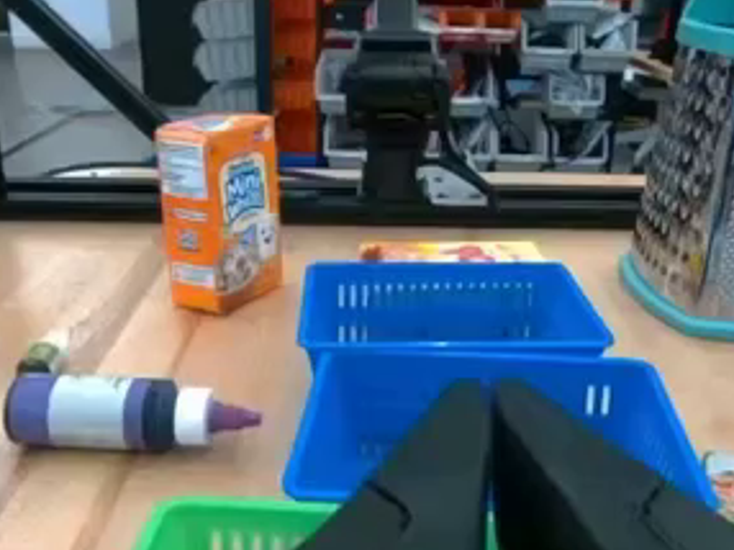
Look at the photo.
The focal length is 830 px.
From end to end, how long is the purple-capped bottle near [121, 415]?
119 mm
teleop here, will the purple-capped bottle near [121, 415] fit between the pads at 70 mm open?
yes
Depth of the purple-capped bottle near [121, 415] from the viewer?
389 mm
